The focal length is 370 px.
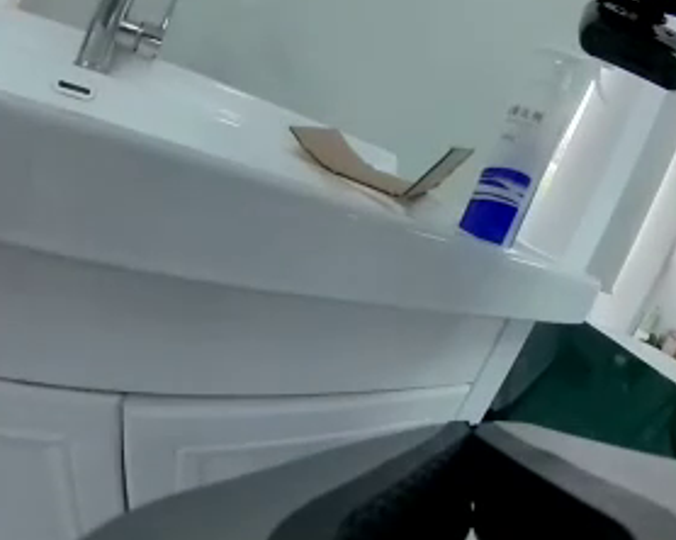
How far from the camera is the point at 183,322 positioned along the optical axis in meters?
0.206

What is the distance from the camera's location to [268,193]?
157mm

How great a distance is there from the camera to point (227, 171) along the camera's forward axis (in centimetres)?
14.8

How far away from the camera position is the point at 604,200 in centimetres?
110.2

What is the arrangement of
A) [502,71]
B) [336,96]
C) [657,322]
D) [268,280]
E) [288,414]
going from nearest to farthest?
[268,280], [288,414], [336,96], [502,71], [657,322]

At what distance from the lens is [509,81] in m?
0.951

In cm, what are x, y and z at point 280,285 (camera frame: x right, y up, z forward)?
(-2.7, -0.7, 18.0)

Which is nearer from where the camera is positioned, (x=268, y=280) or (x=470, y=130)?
(x=268, y=280)

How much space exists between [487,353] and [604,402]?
0.621 metres

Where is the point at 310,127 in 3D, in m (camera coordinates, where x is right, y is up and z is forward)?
(-0.052, 0.225, 0.584)

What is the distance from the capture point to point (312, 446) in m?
0.298

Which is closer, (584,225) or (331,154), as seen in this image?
(331,154)

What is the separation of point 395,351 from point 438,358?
0.052m

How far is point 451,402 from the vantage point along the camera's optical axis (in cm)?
35.2

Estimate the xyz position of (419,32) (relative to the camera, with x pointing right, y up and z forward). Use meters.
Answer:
(0.167, 0.591, 0.800)

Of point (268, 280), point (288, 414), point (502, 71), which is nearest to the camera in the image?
point (268, 280)

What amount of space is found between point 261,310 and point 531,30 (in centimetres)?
117.1

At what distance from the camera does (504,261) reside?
227mm

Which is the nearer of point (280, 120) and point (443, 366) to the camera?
point (443, 366)

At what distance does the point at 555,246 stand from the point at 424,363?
114.5 cm

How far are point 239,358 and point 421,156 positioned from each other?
2.901ft

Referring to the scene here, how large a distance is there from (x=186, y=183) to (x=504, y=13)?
110.0 centimetres

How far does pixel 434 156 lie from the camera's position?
99.6cm
